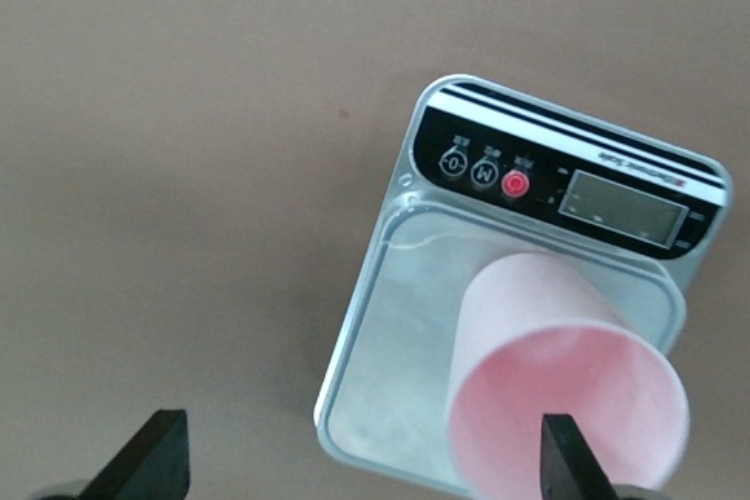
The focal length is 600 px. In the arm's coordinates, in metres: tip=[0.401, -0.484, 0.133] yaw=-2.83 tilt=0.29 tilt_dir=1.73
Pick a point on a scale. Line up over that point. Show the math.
Scale: at (503, 173)
Spot straight below the gripper: (391, 250)
Offset right in the image: about 0.050 m
Offset up in the image: about 0.033 m
Image right, in the arm's axes = (cos(yaw), sin(yaw)) = (cos(-2.83), sin(-2.83)) = (-0.952, -0.307)
Image up, in the arm's axes = (-sin(yaw), cos(yaw)) = (0.307, -0.952)
Move = offset right * image right + offset up * image up = 0.050 * (-0.952, -0.307) + 0.033 * (0.307, -0.952) = (-0.037, -0.047) m
New position = tip + move = (0.401, -0.484) + (-0.037, -0.047) = (0.364, -0.531) m
Length of the move = sqrt((-0.037)^2 + (-0.047)^2) = 0.060 m
Lined up already (within 0.02 m)? 0.060 >= 0.02, so no
